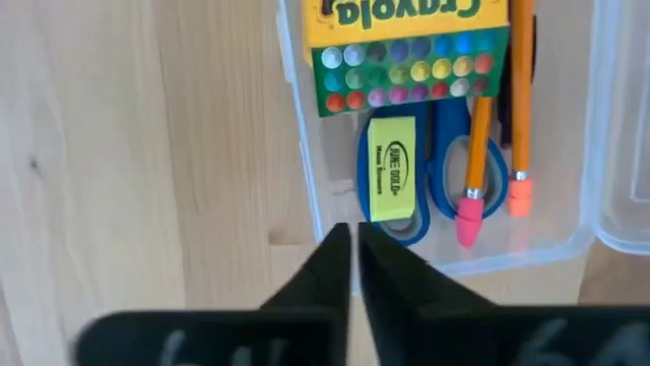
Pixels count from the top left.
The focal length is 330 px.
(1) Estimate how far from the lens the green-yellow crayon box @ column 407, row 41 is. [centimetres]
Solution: 11.4 cm
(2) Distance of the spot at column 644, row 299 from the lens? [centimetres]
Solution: 20.3 cm
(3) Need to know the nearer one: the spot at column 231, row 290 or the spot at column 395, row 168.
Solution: the spot at column 395, row 168
